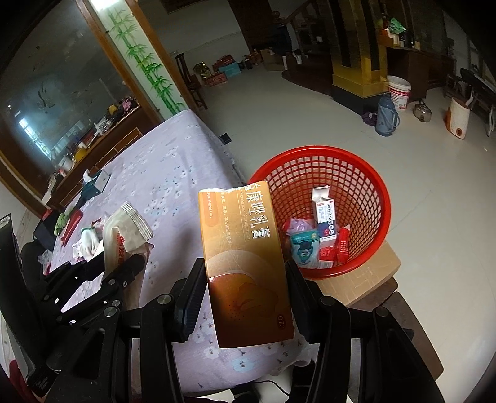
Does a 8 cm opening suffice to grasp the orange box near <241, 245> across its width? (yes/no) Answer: Yes
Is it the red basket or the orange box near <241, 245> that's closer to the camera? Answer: Pretty sure it's the orange box.
